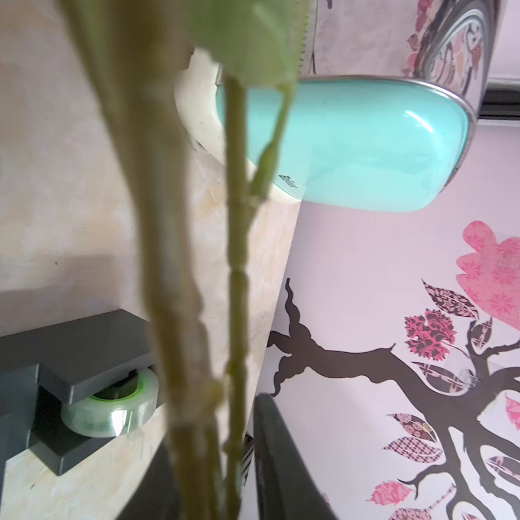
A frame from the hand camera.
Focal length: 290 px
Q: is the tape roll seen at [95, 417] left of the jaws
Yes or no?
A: yes
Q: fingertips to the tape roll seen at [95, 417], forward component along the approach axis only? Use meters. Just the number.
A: 0.026
